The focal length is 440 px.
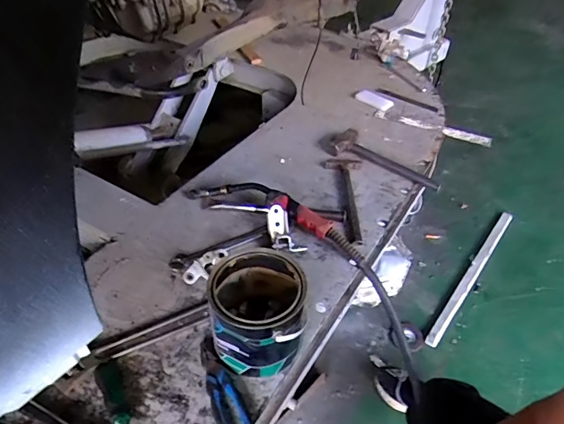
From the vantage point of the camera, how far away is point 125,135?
1.499 m

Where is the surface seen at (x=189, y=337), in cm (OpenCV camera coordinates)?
(-16.7, 22.8, 79.8)

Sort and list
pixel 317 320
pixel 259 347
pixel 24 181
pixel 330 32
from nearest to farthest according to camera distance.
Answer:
pixel 24 181, pixel 259 347, pixel 317 320, pixel 330 32

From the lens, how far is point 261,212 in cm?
104.1

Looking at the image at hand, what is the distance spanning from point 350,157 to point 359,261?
0.369m

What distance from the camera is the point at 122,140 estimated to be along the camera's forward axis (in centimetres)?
148.9

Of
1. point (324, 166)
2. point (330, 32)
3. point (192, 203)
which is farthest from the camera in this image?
point (330, 32)

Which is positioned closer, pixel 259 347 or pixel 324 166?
pixel 259 347

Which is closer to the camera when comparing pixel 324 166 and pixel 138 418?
pixel 138 418

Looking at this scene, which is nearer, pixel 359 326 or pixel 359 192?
pixel 359 192

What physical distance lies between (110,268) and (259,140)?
538 mm

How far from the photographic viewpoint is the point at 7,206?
22.9cm

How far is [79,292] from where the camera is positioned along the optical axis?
1.014ft

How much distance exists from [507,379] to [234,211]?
95.3 centimetres

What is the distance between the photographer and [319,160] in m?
1.221

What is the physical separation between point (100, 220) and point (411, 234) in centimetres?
117.4

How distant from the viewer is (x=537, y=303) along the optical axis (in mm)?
1491

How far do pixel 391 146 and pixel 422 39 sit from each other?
34.34 inches

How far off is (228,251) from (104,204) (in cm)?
35.3

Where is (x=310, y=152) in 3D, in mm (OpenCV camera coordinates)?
(80, -168, 1241)

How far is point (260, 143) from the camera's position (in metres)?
1.231

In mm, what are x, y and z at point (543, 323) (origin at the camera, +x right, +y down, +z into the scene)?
(848, 363, 1430)

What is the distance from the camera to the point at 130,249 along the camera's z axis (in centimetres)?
95.5
